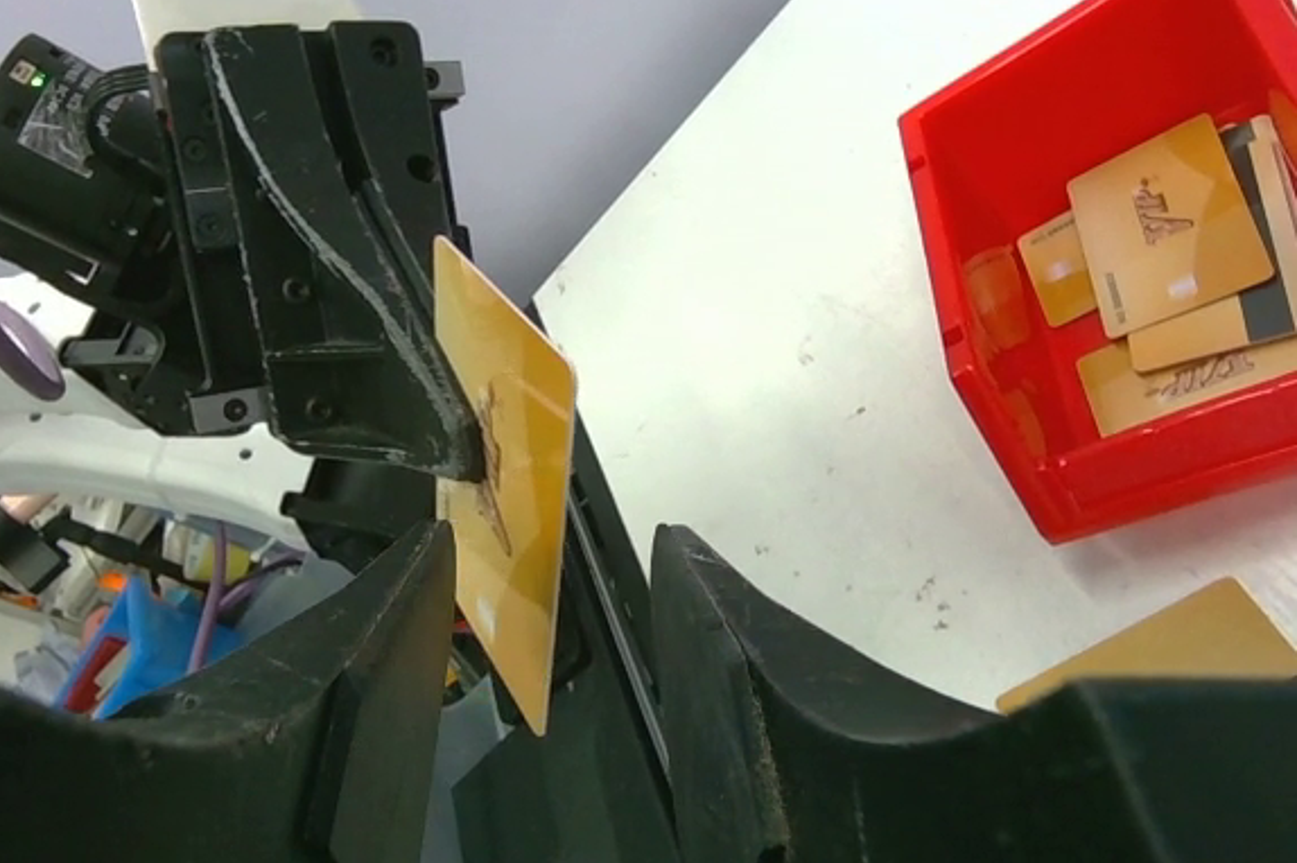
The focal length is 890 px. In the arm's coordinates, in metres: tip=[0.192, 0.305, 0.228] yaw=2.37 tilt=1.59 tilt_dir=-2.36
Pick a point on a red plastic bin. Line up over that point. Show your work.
Red plastic bin: at (1189, 37)
Where the gripper would land: (551, 542)
Offset right in the image ≈ 0.140 m
Offset up in the image ≈ 0.233 m
Image right, in the arm's axes = (cos(yaw), sin(yaw)) = (cos(2.37), sin(2.37)) = (-0.717, 0.697)
Image up, in the arm's axes = (-sin(yaw), cos(yaw)) = (-0.697, -0.717)
Move = offset right × image right + offset up × image up = 0.140 × (-0.717, 0.697) + 0.233 × (-0.697, -0.717) = (-0.263, -0.069) m
Goal = tip + move = (0.192, 0.305) + (-0.263, -0.069) = (-0.071, 0.236) m
Length of the move = √((-0.263)² + (-0.069)²) = 0.272 m
Lined up to begin with (within 0.02 m)? 0.272 ≥ 0.02, so no
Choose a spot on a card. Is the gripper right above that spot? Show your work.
Card: at (1164, 220)
Where the gripper would land: (551, 542)
Offset right in the image ≈ 0.102 m
Offset up in the image ≈ 0.196 m
Image right, in the arm's axes = (cos(yaw), sin(yaw)) = (cos(2.37), sin(2.37)) = (-0.717, 0.697)
Image up, in the arm's axes = (-sin(yaw), cos(yaw)) = (-0.697, -0.717)
Move = offset right × image right + offset up × image up = 0.102 × (-0.717, 0.697) + 0.196 × (-0.697, -0.717) = (-0.210, -0.069) m
Goal = tip + move = (0.192, 0.305) + (-0.210, -0.069) = (-0.018, 0.236) m
Length of the move = √((-0.210)² + (-0.069)²) = 0.221 m
Lined up (within 0.02 m)? 0.221 ≥ 0.02, so no
